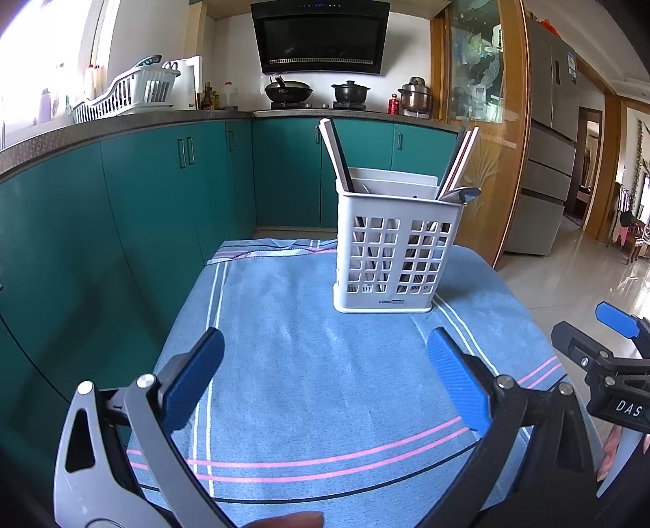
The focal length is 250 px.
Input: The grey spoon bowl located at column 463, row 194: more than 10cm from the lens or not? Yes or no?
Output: yes
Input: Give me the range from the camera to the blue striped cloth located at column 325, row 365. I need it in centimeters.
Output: about 24.4cm
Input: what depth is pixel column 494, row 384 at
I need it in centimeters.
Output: about 6.3cm
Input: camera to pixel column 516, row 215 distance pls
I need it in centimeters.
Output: about 130.0cm
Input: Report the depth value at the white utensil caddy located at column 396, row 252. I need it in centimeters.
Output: about 26.6cm
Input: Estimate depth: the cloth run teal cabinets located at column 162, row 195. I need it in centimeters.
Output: about 60.5cm
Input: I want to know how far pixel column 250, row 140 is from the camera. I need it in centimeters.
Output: about 130.0cm
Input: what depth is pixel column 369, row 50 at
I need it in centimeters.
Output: about 129.0cm
